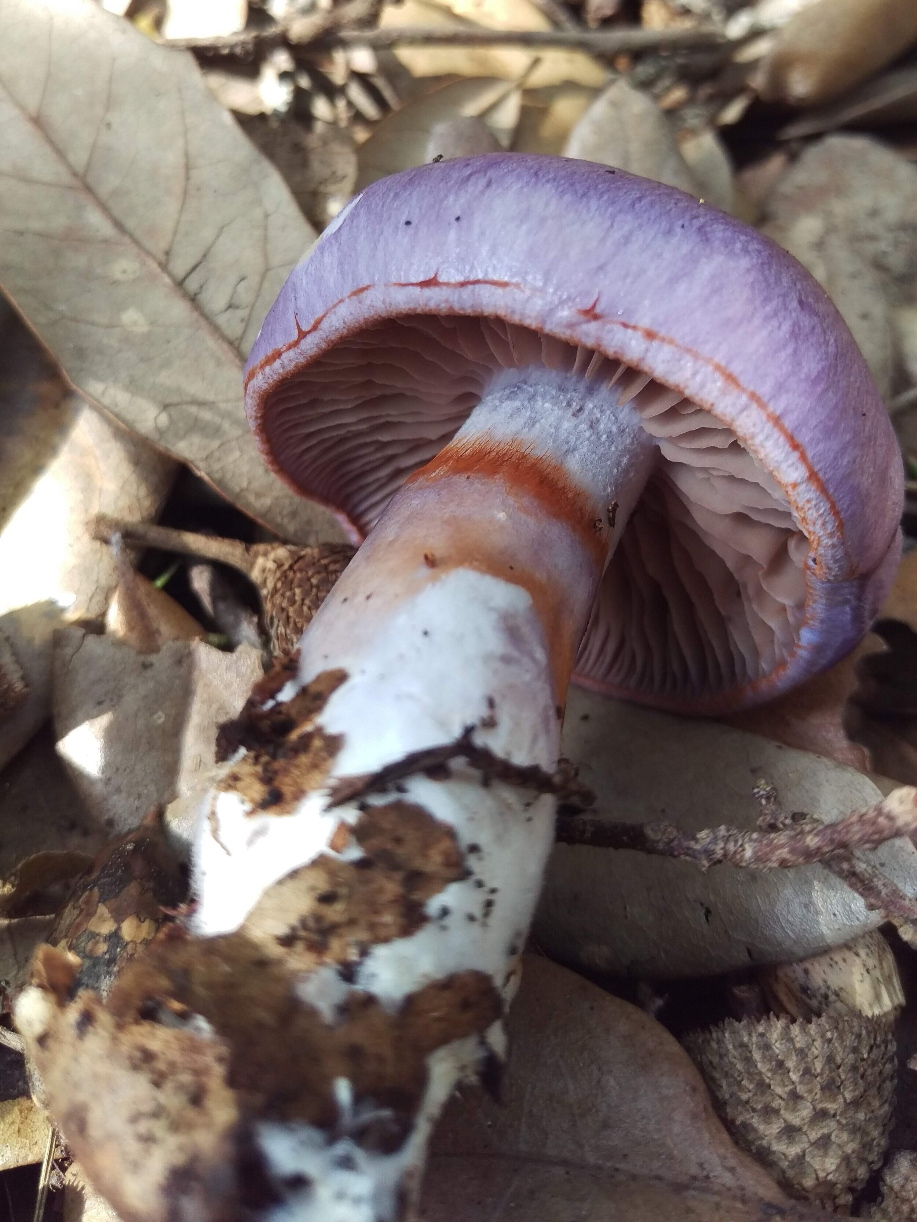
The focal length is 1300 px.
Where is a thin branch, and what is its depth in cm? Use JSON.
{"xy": [445, 34], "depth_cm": 14.4}
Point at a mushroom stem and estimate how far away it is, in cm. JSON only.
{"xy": [389, 699], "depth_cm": 8.6}
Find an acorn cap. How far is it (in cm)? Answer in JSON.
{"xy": [804, 1097], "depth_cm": 9.4}
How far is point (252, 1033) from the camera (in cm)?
8.1
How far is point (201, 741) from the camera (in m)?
0.11
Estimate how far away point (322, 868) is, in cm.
8.4
